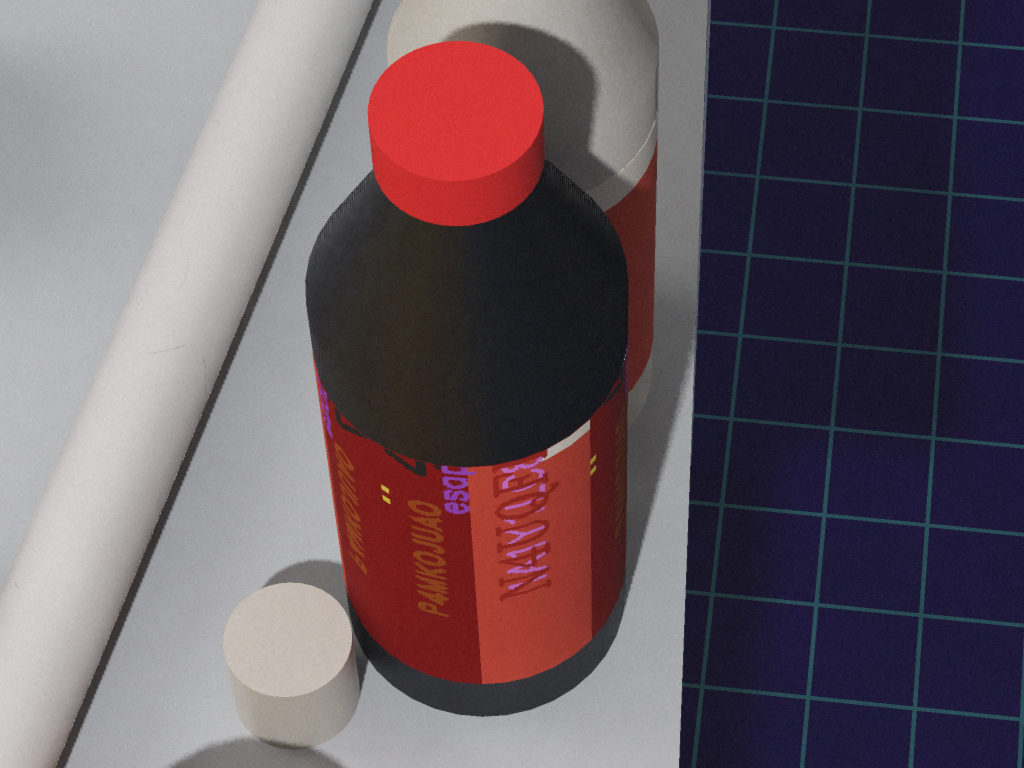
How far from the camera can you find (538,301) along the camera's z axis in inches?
22.36

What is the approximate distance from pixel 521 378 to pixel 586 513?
57 millimetres

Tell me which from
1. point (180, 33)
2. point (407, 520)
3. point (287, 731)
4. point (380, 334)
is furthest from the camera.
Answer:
point (180, 33)

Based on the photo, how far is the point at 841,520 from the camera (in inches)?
69.92

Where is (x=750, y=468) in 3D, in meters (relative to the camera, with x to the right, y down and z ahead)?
(0.133, 0.047, 1.796)

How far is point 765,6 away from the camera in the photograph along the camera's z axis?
1.973 m

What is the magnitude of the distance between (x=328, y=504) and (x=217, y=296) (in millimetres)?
52

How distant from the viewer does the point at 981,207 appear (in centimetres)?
188.8

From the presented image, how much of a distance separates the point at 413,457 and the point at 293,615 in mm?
83

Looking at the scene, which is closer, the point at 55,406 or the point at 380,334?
the point at 380,334

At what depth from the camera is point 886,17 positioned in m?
1.966

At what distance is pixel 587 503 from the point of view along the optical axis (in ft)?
2.031

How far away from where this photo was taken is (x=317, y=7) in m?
0.747

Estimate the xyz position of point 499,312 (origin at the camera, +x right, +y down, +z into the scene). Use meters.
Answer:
(-0.002, -0.013, 0.565)

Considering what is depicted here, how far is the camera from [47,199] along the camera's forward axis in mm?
750

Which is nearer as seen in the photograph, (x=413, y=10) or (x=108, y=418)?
(x=413, y=10)

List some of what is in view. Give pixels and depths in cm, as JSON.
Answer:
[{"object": "cylinder", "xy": [292, 665], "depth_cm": 65.5}]

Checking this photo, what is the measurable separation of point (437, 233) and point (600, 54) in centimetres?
6.6
